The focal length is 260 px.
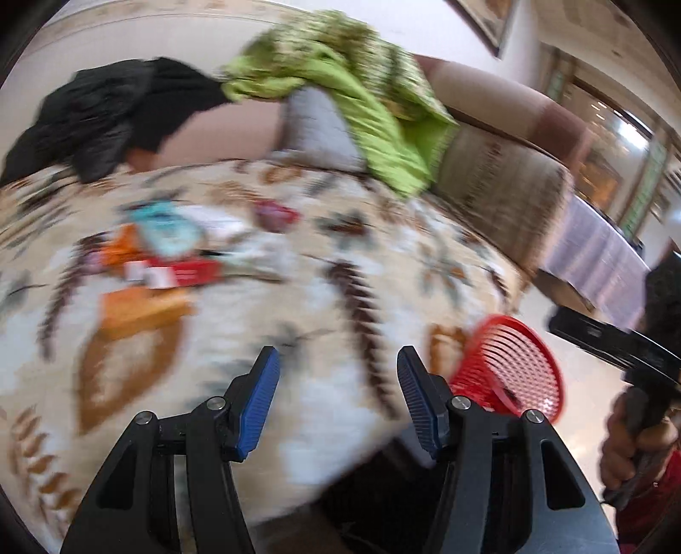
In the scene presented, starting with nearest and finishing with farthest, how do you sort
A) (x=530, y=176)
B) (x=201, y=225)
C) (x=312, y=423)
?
1. (x=312, y=423)
2. (x=201, y=225)
3. (x=530, y=176)

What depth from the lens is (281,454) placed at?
176 millimetres

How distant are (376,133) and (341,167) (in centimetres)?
16.4

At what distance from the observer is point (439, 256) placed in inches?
18.93

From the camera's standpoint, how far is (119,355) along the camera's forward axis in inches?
6.78

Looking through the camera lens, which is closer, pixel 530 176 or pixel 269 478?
pixel 269 478

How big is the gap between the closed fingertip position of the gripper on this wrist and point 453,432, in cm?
7.5

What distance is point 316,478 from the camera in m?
0.181

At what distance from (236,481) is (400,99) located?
1.000 meters

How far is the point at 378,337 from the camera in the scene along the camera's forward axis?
292 mm

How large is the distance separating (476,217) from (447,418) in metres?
0.751

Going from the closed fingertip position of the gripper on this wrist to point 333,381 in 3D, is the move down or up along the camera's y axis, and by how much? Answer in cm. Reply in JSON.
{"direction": "down", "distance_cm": 5.7}

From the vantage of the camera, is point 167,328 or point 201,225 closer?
point 167,328

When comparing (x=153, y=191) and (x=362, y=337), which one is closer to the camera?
(x=362, y=337)

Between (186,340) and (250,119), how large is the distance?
2.224 ft

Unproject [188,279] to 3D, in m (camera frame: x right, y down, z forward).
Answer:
(-0.155, -0.005, 0.239)

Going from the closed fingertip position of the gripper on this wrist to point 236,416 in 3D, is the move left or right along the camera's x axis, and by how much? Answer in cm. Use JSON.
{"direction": "left", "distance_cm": 3.2}

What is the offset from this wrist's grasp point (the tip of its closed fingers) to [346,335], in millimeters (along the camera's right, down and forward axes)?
(8, 21, 149)

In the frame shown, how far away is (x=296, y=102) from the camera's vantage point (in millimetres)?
645

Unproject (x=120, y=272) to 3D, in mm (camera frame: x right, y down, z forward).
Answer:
(-259, -14, 230)

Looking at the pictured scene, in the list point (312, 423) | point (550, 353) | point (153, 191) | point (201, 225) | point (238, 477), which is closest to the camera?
point (238, 477)

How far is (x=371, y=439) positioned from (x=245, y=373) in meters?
0.136

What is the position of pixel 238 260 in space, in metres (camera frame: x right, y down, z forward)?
(-0.111, -0.026, 0.272)

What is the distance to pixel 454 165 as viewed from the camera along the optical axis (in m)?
0.725

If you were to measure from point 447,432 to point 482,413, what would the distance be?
0.014 metres

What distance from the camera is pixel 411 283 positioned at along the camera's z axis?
386 millimetres

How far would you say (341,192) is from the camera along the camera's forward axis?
1.966ft
